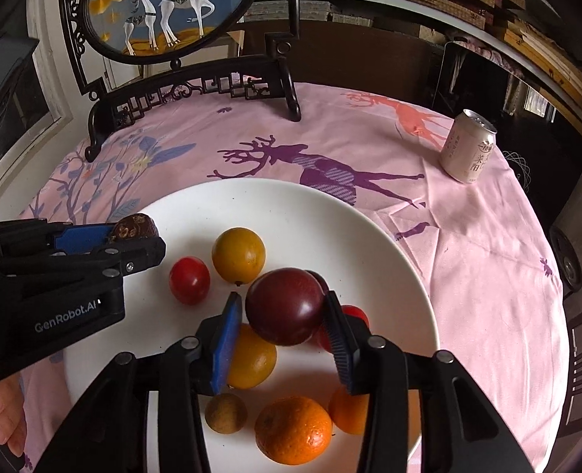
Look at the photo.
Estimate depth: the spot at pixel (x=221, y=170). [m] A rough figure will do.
0.24 m
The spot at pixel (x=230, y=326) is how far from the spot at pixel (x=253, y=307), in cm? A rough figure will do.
2 cm
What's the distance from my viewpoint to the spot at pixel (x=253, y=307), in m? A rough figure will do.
0.11 m
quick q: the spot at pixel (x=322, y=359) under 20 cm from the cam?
yes
